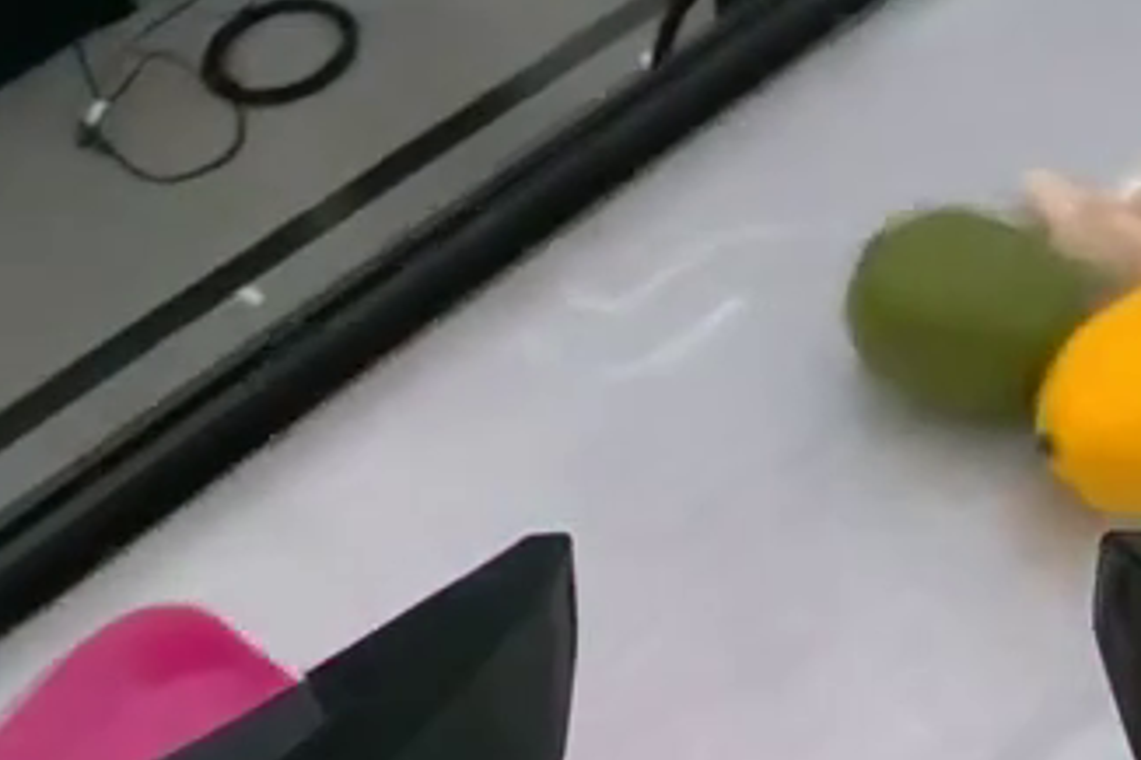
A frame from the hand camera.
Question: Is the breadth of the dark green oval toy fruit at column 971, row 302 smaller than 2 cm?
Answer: No.

